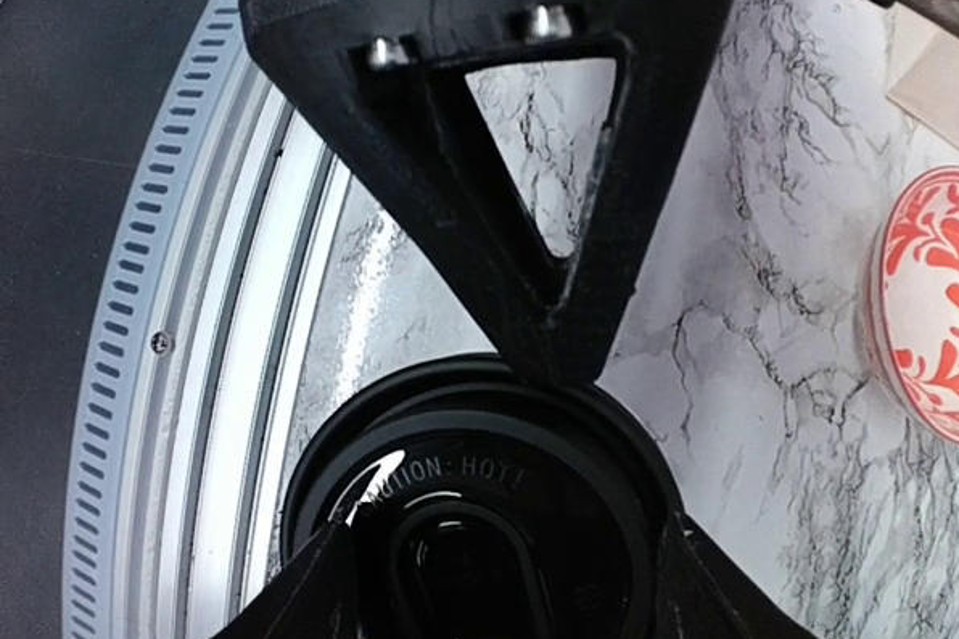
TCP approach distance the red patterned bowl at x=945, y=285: 12.0 centimeters.
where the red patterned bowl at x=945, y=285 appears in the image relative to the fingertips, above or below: Above.
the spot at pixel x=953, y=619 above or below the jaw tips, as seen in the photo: Below.
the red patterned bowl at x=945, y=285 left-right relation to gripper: Right.
